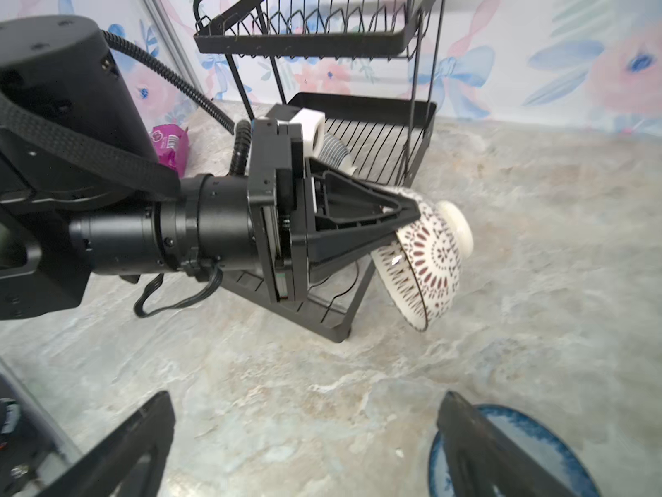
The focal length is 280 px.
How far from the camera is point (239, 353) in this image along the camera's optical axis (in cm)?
36.4

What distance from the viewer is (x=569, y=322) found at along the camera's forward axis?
337 mm

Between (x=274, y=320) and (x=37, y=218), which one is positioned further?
(x=274, y=320)

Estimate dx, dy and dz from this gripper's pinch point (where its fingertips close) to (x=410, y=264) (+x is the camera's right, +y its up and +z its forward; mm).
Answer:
(56, 41, 84)

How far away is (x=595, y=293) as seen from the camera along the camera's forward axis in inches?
13.80

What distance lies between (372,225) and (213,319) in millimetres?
322

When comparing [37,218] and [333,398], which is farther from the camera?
[333,398]

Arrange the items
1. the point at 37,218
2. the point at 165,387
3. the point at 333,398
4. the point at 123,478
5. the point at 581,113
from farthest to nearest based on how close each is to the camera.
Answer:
the point at 581,113, the point at 165,387, the point at 333,398, the point at 37,218, the point at 123,478

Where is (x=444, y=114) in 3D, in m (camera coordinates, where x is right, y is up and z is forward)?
(0.229, 0.258, 0.593)

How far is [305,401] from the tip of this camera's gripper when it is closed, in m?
0.26

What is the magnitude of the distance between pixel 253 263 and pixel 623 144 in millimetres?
600

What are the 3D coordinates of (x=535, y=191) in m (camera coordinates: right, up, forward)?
(0.301, 0.078, 0.440)

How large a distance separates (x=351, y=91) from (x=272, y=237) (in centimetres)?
59.4

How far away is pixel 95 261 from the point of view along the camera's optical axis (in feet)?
0.48

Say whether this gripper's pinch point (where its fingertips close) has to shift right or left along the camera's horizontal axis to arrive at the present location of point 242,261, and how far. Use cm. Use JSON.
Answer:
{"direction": "left", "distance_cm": 4.7}

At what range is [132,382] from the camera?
361 mm

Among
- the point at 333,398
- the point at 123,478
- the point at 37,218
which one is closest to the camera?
the point at 123,478

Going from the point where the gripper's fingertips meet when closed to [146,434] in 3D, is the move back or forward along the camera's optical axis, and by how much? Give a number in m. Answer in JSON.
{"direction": "back", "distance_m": 0.027}

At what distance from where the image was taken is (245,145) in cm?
15.9

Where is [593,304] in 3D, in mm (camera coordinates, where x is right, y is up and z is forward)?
(300, -60, 345)

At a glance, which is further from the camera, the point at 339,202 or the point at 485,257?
the point at 485,257

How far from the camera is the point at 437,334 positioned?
34.7 centimetres

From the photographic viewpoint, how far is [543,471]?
0.07 metres

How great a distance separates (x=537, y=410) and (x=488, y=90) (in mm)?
491

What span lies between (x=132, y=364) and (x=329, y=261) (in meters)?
0.38

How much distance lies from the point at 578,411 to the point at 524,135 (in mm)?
404

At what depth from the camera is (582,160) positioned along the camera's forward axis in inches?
18.09
